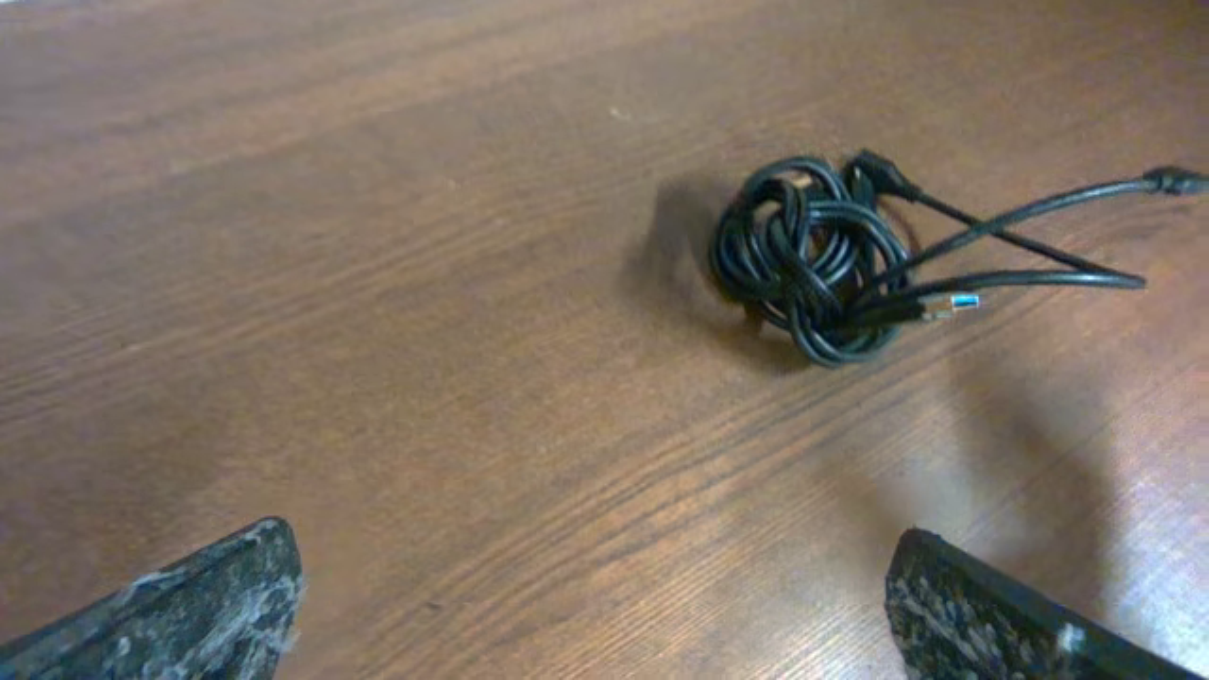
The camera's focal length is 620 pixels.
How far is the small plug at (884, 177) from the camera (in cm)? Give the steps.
Physical span ~ 4.0 cm
Edge pixels: (859, 152), (906, 199)
Apparent span = sqrt((906 - 859)**2 + (199 - 152)**2) = 66 px
Distance = focal length * physical span / apparent span = 620 * 4.0 / 66 = 37.6 cm
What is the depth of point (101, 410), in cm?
25.4
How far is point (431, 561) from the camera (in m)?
0.25
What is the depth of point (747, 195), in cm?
31.2
